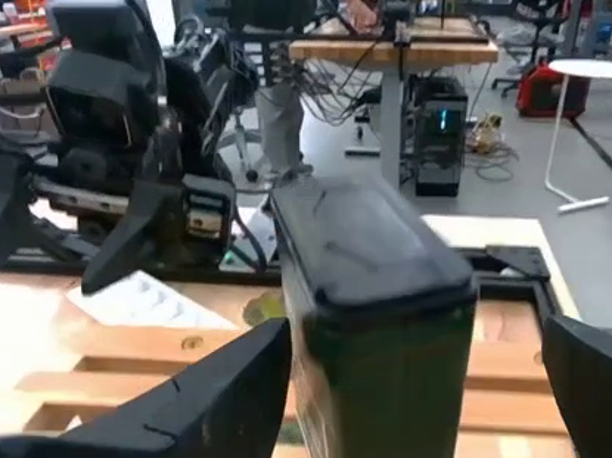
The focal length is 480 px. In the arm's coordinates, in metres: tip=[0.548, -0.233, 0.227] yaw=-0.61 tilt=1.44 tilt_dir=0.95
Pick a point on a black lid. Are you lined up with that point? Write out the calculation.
Black lid: at (373, 259)
Spot straight below the gripper: (419, 343)
Gap right in the image ≈ -0.011 m
Gap up in the image ≈ -0.007 m (measured parallel to the ground, though from here the point appears above the landing spot)
Image right, in the arm's axes = (cos(yaw), sin(yaw)) = (cos(-0.61), sin(-0.61)) = (0.820, -0.573)
Image up, in the arm's axes = (-sin(yaw), cos(yaw)) = (0.573, 0.820)
Move = gap right · image right + gap up · image up = -0.011 · (0.820, -0.573) + (-0.007) · (0.573, 0.820) = (-0.013, 0.001) m
Goal = tip + move = (0.548, -0.233) + (-0.013, 0.001) = (0.535, -0.232) m
Length of the move = √((-0.013)² + 0.001²) = 0.013 m
Lined up (within 0.02 m)? 0.013 < 0.02, so yes
